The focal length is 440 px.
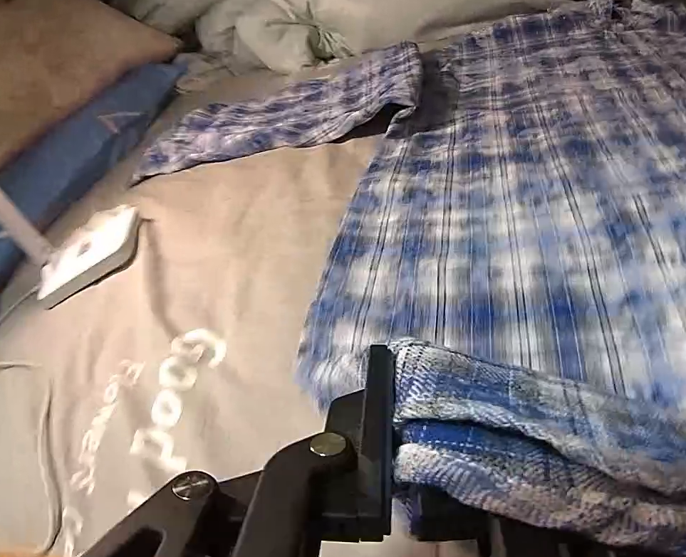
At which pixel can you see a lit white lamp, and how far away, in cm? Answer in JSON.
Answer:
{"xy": [83, 254], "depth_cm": 38.9}

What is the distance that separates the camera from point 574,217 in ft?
0.796

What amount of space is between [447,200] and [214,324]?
18.0cm

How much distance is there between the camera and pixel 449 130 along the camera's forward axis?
0.375 m

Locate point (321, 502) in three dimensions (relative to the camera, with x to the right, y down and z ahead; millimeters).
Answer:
(-5, 42, 74)

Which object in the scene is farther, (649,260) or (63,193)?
(63,193)

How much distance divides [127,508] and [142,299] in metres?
0.174

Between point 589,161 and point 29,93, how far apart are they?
2.528ft

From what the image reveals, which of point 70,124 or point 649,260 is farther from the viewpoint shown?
point 70,124

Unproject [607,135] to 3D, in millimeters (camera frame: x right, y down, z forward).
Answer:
(212, -114, 293)

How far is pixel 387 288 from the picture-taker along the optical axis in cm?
25.1

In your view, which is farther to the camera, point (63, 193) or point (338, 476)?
point (63, 193)

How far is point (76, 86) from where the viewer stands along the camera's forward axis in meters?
0.608

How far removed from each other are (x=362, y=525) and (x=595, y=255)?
0.207 m

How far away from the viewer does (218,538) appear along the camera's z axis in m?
0.068

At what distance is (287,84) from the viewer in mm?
618

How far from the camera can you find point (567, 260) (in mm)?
221

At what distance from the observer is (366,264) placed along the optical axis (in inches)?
10.68
